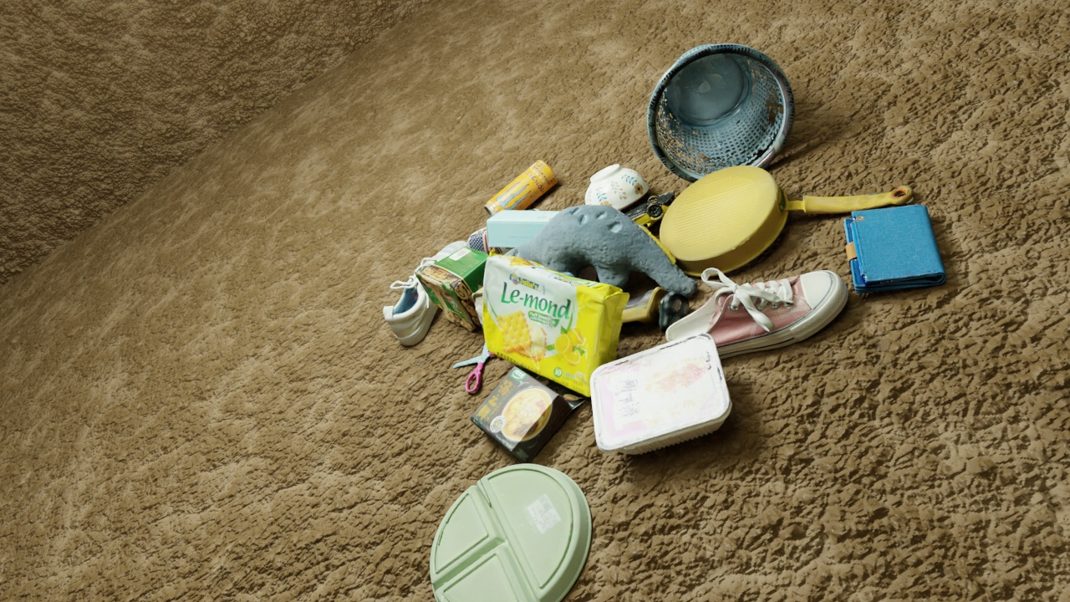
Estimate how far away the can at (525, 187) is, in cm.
150.1
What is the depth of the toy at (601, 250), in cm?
119.9
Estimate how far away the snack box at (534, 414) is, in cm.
109.7
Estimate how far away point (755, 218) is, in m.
1.089
